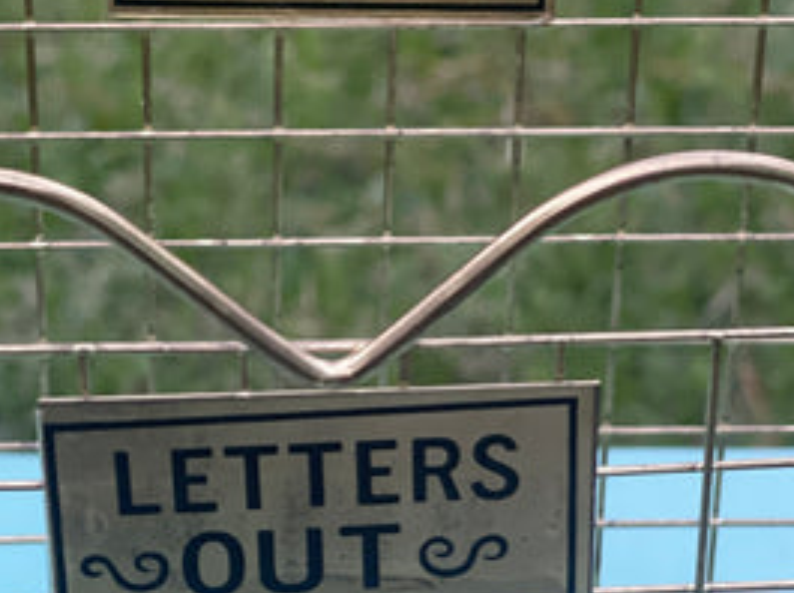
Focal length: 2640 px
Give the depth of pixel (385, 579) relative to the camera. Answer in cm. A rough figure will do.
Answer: 25 cm.
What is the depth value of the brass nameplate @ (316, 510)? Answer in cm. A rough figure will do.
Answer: 25 cm.
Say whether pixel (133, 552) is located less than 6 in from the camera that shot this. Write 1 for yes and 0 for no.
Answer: 0
